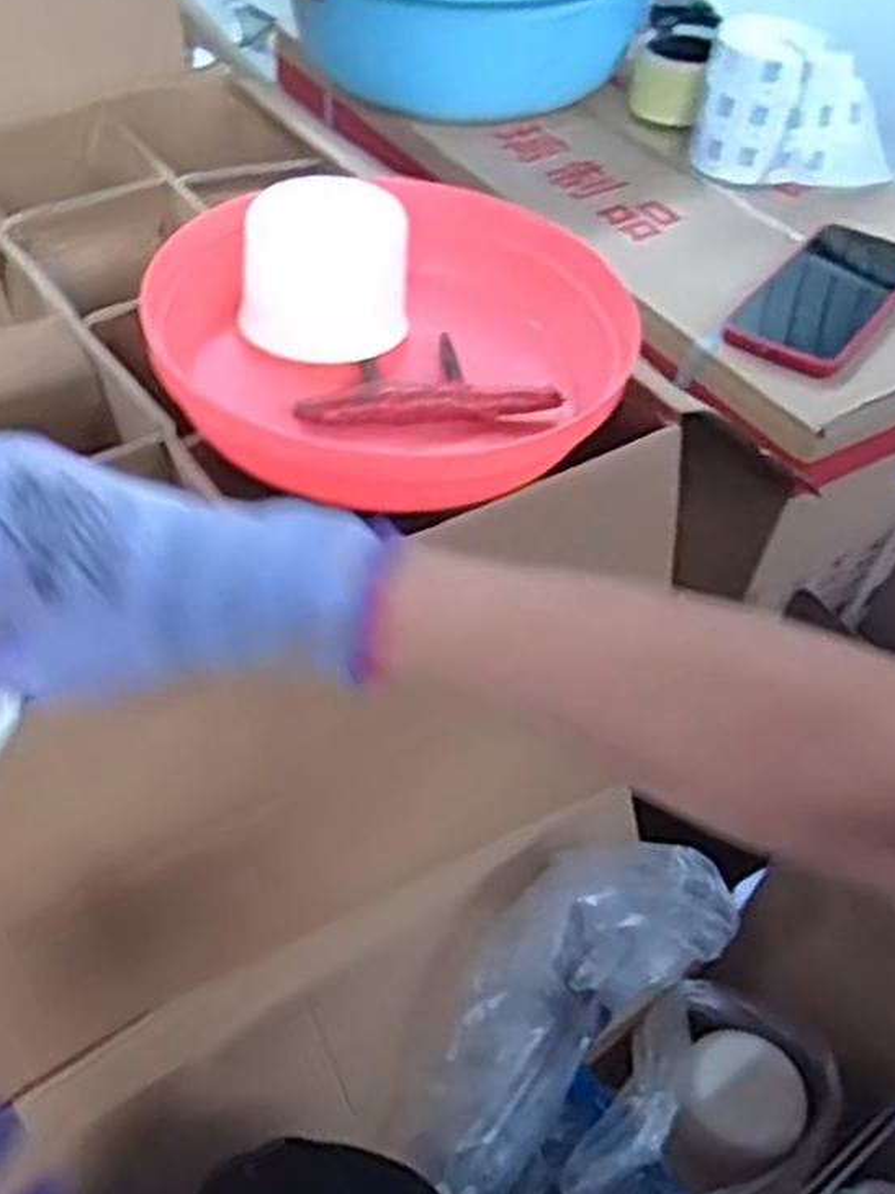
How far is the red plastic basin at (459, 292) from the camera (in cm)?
55.1
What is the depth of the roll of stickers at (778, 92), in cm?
85.9
